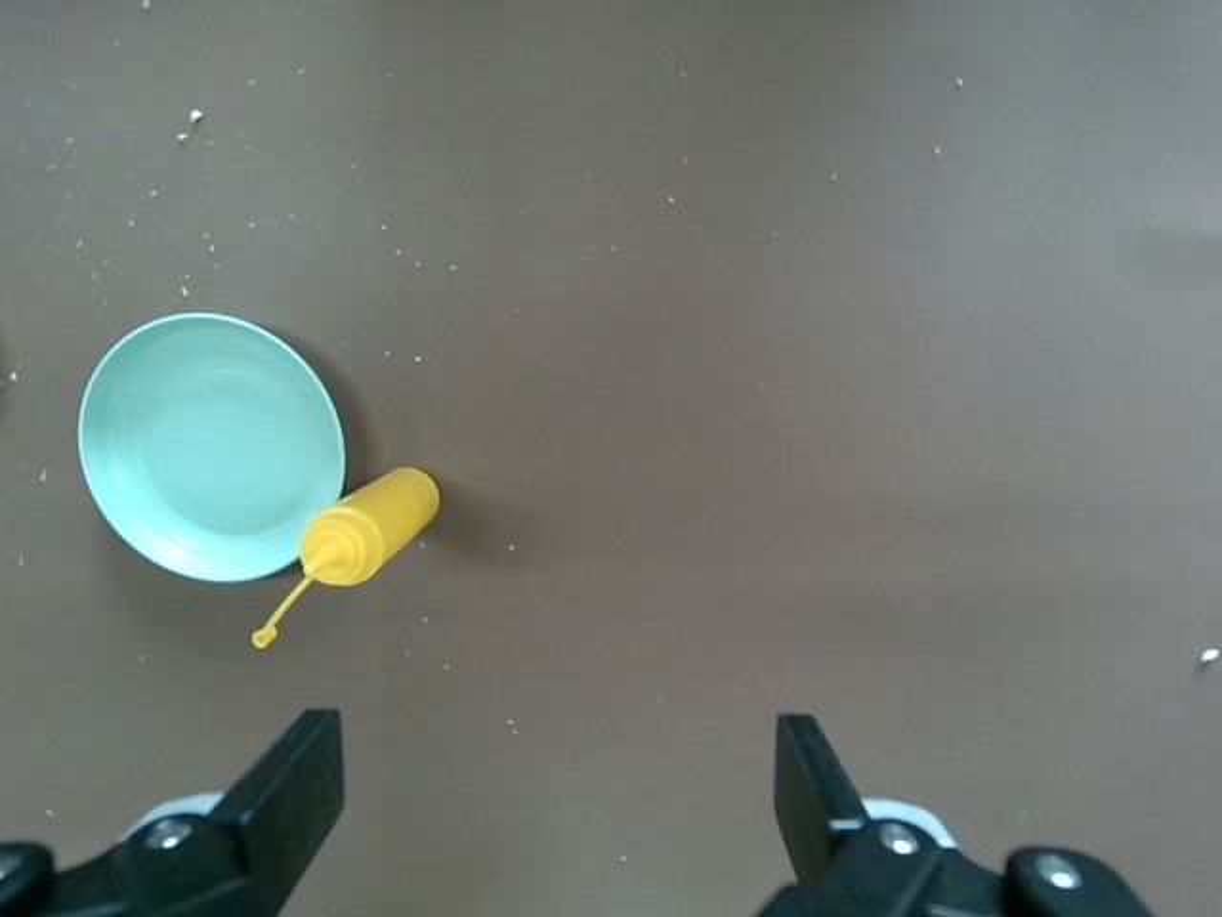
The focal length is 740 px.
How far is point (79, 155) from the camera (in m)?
0.527
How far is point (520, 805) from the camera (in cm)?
60.7
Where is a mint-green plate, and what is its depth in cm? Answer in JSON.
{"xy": [210, 438], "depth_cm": 55.6}
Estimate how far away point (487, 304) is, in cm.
53.6
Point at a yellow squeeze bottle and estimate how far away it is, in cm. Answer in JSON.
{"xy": [358, 533], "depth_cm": 41.2}
